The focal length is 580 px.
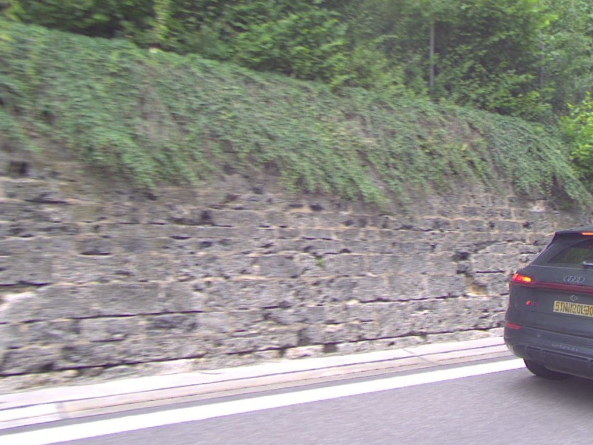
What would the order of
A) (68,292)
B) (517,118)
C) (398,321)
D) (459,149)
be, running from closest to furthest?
1. (68,292)
2. (398,321)
3. (459,149)
4. (517,118)

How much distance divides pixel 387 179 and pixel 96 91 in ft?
12.1

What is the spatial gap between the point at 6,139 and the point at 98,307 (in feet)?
5.59

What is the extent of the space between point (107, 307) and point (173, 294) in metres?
0.64

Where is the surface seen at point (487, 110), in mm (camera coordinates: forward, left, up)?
(9045, -2978, 1681)

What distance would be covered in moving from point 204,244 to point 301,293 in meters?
1.25

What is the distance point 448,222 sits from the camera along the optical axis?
8051 millimetres

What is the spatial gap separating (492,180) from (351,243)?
2933 millimetres

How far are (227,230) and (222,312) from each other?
879 millimetres

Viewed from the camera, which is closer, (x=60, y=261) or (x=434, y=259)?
(x=60, y=261)

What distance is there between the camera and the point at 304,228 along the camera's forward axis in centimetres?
678

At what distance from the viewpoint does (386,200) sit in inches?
294

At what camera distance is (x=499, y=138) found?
8906 mm

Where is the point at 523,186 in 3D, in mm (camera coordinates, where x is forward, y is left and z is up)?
(8913, -3502, 540)

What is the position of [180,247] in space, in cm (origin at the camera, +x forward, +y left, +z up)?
(597, 120, -25)

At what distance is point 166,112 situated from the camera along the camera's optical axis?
6.19 metres

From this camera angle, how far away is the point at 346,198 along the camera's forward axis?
721 cm

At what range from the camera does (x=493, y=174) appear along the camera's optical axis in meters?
8.80

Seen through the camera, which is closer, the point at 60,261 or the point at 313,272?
the point at 60,261

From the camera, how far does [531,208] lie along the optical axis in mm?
9080

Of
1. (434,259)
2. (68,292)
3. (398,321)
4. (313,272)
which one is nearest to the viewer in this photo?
(68,292)

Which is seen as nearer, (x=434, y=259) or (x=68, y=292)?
(x=68, y=292)

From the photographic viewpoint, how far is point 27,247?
5.20 m
